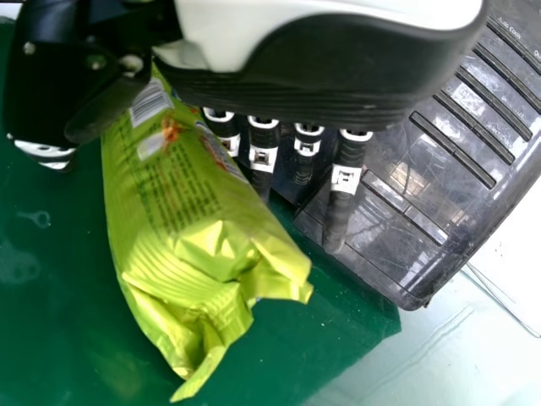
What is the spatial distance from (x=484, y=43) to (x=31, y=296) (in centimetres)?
24.2

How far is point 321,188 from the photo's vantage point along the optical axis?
19.8 cm

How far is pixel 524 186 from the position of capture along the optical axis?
6.21 inches

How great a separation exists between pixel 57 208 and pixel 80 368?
0.062m

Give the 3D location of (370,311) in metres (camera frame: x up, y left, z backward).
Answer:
(-0.088, -0.060, -0.195)

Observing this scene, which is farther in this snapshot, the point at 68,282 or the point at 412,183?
the point at 412,183

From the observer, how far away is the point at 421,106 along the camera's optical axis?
0.553ft

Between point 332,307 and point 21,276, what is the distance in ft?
0.517

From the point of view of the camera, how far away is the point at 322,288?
0.187 meters

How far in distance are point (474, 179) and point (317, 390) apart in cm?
14.7

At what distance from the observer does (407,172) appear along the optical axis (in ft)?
0.587

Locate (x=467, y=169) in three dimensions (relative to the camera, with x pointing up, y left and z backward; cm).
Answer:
(0.8, -11.2, -16.7)

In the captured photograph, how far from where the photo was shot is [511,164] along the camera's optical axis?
0.158m

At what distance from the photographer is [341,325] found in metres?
0.162

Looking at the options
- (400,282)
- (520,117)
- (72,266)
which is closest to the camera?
(72,266)

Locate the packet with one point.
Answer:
(182, 229)

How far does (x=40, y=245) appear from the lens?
0.084 metres
